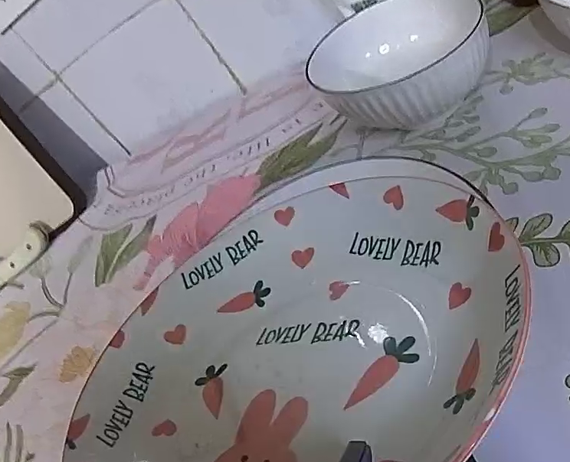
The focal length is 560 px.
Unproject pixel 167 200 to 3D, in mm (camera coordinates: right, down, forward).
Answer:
(-105, -29, 502)

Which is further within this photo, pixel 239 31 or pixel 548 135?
pixel 239 31

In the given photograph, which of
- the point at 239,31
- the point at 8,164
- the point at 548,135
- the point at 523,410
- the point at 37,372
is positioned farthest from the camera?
the point at 8,164

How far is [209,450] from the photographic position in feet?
0.65

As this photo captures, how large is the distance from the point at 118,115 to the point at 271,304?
1.370ft

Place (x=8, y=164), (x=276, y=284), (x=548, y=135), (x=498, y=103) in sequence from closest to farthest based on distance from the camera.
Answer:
(x=276, y=284)
(x=548, y=135)
(x=498, y=103)
(x=8, y=164)

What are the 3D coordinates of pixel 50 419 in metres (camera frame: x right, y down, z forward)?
(-0.194, 0.139, 0.413)

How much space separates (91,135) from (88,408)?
440mm

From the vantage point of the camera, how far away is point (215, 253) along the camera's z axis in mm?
263

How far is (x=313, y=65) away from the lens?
1.231 ft

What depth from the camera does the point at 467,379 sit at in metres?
0.15

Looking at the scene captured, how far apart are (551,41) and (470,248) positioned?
0.843 ft

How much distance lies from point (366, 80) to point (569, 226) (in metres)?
0.19

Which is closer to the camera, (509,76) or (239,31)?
(509,76)

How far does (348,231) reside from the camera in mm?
235

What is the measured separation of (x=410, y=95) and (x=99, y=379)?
0.22 metres

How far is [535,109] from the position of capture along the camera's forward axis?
1.054 feet

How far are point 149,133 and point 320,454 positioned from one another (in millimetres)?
493

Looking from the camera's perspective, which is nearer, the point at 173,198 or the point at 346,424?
the point at 346,424

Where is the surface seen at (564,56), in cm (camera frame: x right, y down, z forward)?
(18.0, -12.6, 34.3)

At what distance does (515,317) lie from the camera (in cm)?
14.2

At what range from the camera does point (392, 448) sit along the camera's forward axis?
0.505 feet

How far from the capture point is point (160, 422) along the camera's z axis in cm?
22.0
